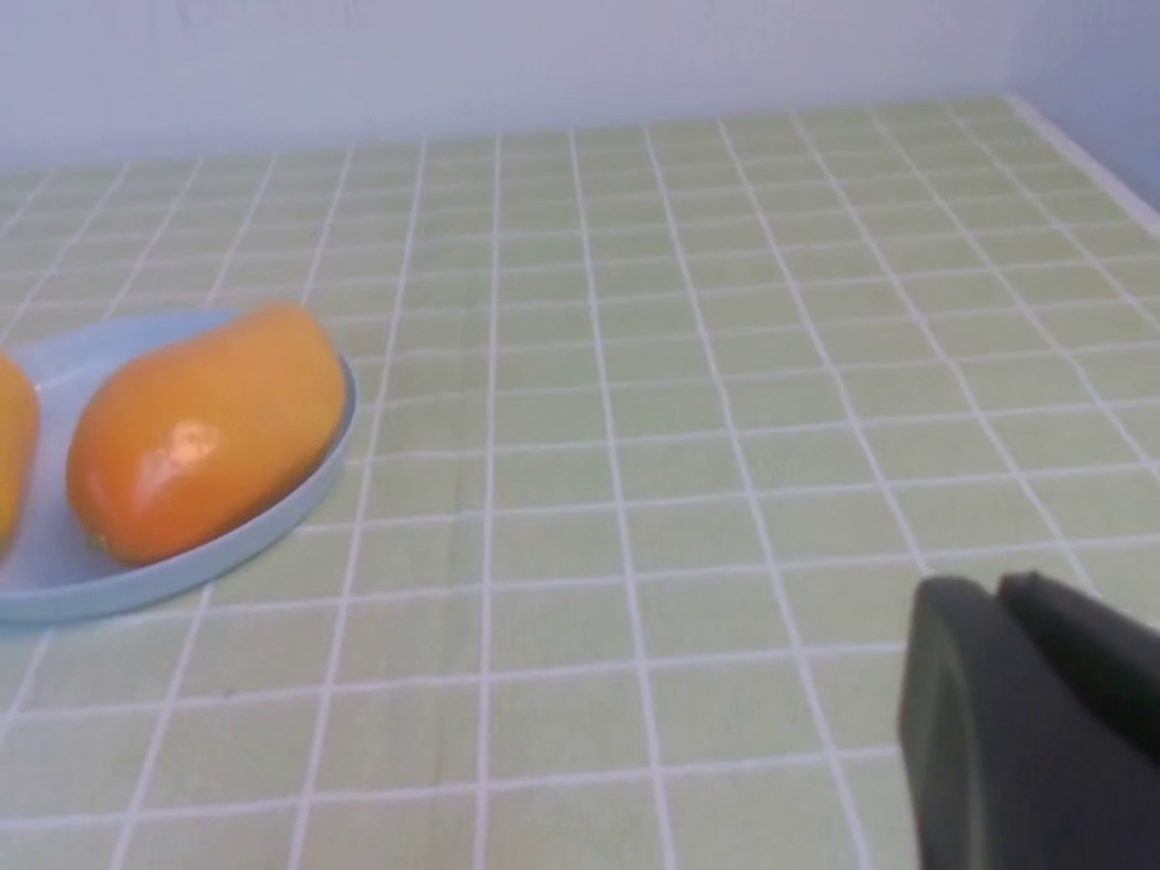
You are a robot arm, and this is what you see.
### Verify: width of the orange mango at pixel <207, 432> > 4.5 centimeters? Return JSON.
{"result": true}

### From where this photo was taken, how far away is the orange mango at pixel <207, 432>, in cm? Return JSON.
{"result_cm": 38.2}

